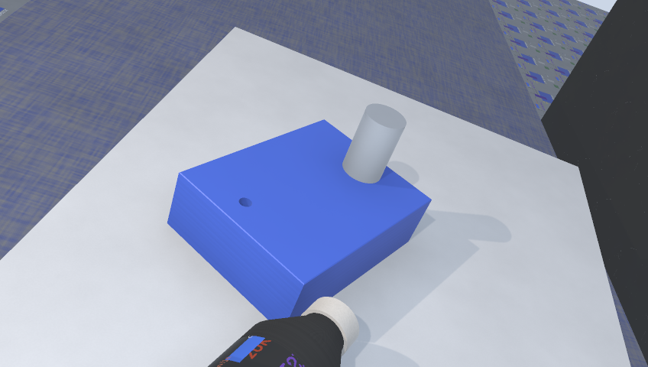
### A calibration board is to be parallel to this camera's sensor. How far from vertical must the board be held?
35°

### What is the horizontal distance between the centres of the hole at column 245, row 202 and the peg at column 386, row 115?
10 centimeters

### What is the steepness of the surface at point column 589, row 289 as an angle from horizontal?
0°

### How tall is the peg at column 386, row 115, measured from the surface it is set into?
5 centimeters

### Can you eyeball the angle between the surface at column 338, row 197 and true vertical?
90°

